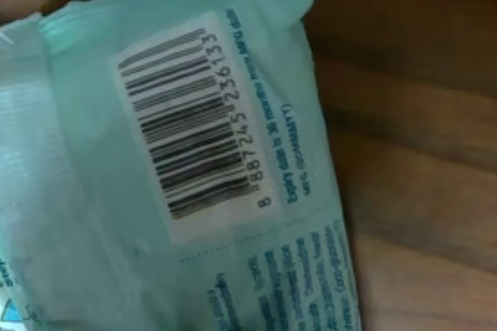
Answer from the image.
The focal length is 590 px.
Operator: With a gradient filter shading the lower part of the frame, which of the teal snack packet at (101,191) or the barcode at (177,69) receives heavier shading? Return JSON.
Robot: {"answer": "the teal snack packet"}
Operator: If y grows downward from the top of the photo, does the teal snack packet at (101,191) have a smaller y than the barcode? Return JSON.
Robot: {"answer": "no"}
Operator: A pointer held at the barcode should indicate the teal snack packet at (101,191). Which way in the image does it aim horizontally, left or right? Return JSON.
Robot: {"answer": "left"}
Operator: From the camera's view, which side of the teal snack packet at (101,191) faces away from the barcode, right or left, so a sideways reach there won't hit the barcode? Return JSON.
Robot: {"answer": "left"}
